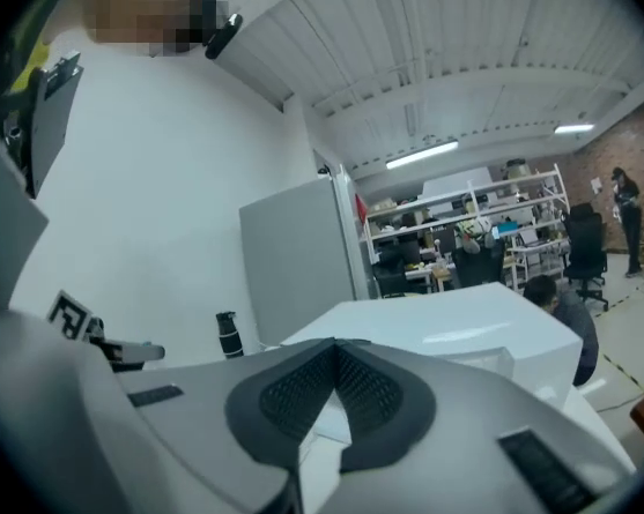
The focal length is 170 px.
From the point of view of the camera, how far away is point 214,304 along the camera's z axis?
29.30 inches

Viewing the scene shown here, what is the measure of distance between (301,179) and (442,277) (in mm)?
1817

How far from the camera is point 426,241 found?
281.4cm

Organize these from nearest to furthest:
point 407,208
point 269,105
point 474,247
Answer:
point 474,247, point 269,105, point 407,208

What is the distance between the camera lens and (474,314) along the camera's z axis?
0.719ft

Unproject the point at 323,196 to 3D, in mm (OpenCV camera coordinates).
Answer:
(3, -241, 677)

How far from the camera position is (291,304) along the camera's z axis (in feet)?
2.444

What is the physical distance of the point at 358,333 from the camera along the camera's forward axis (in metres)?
0.292

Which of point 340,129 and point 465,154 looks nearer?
point 340,129

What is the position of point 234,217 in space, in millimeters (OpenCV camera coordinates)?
(-499, -219, 929)

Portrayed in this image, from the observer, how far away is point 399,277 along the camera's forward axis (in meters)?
2.111

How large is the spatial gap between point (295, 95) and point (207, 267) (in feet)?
6.238

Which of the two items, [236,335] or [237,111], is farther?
[237,111]

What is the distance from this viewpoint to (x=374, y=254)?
3.092m

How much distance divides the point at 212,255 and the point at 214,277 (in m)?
0.106

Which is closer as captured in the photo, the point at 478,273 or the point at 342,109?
the point at 478,273

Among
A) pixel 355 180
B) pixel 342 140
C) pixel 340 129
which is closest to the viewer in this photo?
pixel 340 129

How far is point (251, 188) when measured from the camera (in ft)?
3.508

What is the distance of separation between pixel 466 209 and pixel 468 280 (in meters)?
1.780

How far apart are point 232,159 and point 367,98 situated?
5.889 ft

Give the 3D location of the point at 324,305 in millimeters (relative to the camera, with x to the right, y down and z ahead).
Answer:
(8, 196, 691)

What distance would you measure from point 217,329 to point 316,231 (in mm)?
638

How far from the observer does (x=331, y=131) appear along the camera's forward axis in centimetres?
200.1
